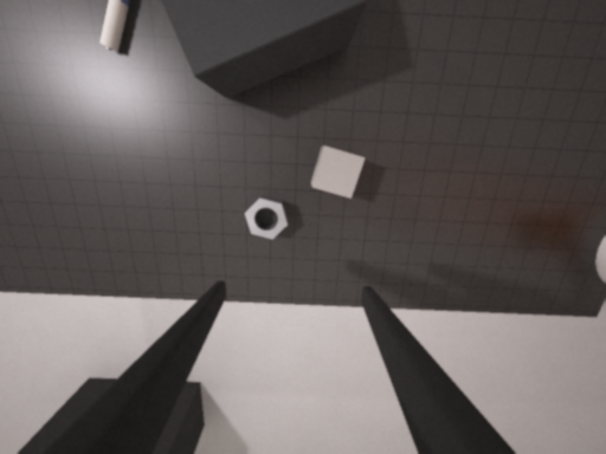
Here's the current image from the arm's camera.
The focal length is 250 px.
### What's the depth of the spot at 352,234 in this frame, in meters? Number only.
0.229

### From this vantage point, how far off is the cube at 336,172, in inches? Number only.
7.2

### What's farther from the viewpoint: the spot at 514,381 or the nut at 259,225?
spot at 514,381

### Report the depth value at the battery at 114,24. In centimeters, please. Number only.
17.4

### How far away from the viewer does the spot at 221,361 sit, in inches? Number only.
49.3

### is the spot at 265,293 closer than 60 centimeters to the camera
Yes

